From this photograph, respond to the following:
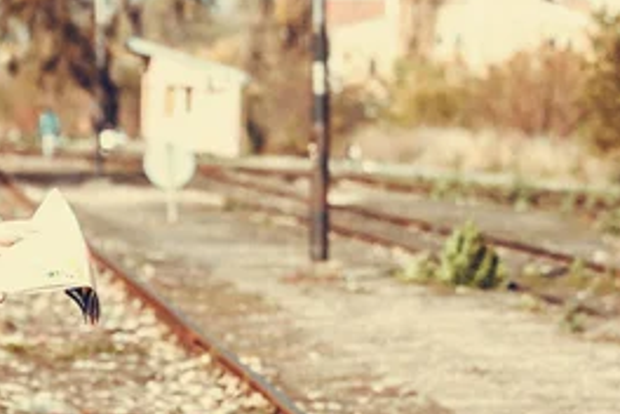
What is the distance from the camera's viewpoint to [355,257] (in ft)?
73.7

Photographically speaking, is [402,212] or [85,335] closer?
[85,335]

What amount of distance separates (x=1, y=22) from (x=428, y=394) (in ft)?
187

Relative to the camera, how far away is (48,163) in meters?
51.1

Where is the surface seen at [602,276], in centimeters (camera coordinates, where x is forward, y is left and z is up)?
(1960, -275, -65)

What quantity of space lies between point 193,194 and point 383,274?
1720 cm

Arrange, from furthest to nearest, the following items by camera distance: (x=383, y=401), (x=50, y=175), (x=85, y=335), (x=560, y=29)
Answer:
(x=560, y=29)
(x=50, y=175)
(x=85, y=335)
(x=383, y=401)

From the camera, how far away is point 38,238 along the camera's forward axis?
380 centimetres

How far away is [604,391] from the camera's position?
1202 cm

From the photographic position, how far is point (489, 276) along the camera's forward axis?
19059 millimetres

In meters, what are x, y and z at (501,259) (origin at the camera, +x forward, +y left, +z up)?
(20.69, -1.91, -0.53)

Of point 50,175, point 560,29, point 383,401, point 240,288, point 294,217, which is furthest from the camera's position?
point 560,29

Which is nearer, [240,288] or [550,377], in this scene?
[550,377]

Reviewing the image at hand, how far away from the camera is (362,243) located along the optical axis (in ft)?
80.9

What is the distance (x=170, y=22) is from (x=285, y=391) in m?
65.7

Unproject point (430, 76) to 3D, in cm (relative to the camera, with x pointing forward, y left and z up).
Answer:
(6102, -356, 385)

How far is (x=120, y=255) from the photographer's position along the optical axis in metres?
22.1

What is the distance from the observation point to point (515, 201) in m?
35.5

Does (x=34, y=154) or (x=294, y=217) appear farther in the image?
(x=34, y=154)

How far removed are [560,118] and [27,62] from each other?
21.8 metres

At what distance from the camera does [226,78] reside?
2597 inches

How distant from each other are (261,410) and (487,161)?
4038 centimetres

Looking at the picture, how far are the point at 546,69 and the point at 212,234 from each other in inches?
1076
